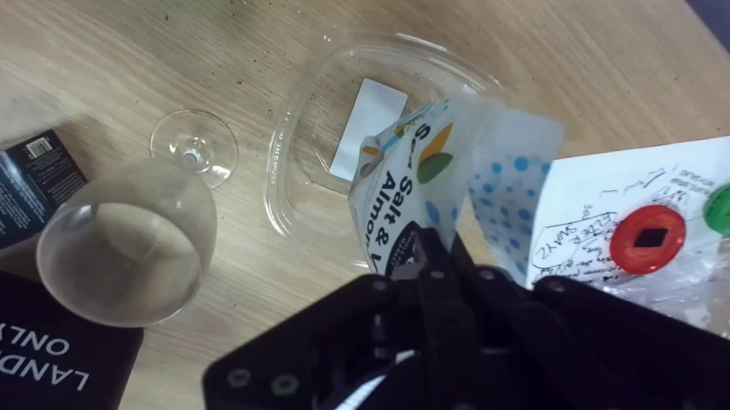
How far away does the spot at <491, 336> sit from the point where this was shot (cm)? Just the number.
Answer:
10.9
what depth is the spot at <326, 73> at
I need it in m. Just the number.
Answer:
0.383
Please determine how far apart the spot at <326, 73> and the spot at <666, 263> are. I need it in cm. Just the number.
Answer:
46.6
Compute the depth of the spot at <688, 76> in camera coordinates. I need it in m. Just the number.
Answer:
0.442
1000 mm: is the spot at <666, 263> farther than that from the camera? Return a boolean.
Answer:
false
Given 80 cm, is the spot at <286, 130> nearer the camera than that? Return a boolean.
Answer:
true
